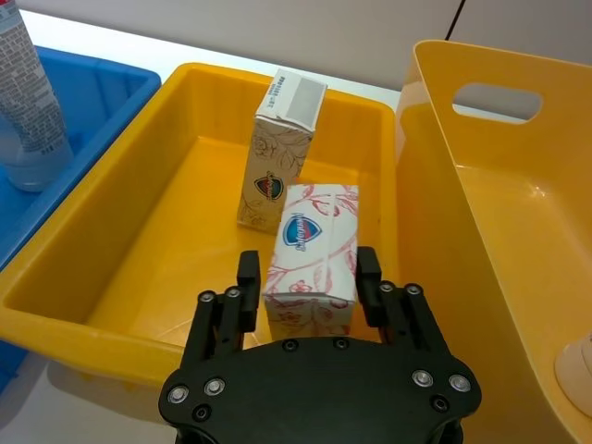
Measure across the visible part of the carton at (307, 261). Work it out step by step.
Physical span ≈ 3.4 cm
Endpoints: (272, 260), (355, 263)
Span in pixels = √((355 − 272)² + (263 − 260)²) = 83 px
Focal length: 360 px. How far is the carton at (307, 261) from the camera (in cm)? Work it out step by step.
Depth = focal length × physical span ÷ span in pixels = 360 × 3.4 ÷ 83 = 14.7 cm
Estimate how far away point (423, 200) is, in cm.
20.5
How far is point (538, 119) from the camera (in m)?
0.329
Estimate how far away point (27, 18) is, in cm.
43.1
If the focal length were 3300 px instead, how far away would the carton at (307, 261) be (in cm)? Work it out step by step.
Depth = focal length × physical span ÷ span in pixels = 3300 × 3.4 ÷ 83 = 135.2 cm
